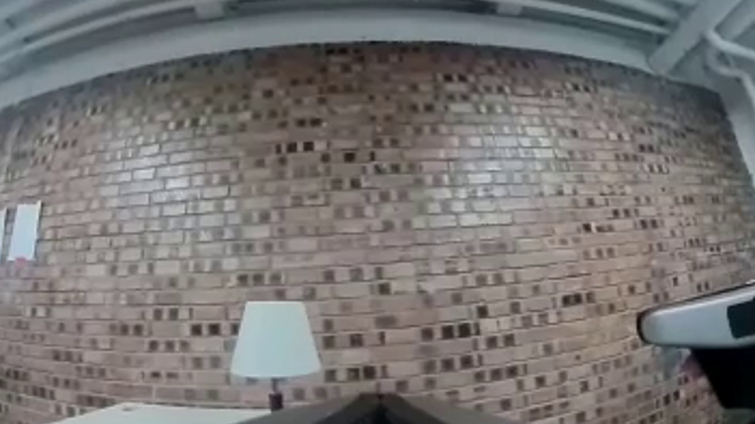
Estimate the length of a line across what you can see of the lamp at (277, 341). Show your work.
Physical size ≈ 19.6 cm
Edges: (244, 375), (305, 314)
Size in pixels = √((305 − 244)² + (375 − 314)²) = 86 px
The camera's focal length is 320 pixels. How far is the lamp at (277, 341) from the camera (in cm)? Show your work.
Distance from the camera = focal length × physical size / size in pixels = 320 × 19.6 / 86 = 72.9 cm
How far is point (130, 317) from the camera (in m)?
1.108
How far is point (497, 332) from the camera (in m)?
1.185
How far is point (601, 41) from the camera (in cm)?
167.3
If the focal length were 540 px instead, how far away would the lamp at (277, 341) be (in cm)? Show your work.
Distance from the camera = focal length × physical size / size in pixels = 540 × 19.6 / 86 = 123.1 cm
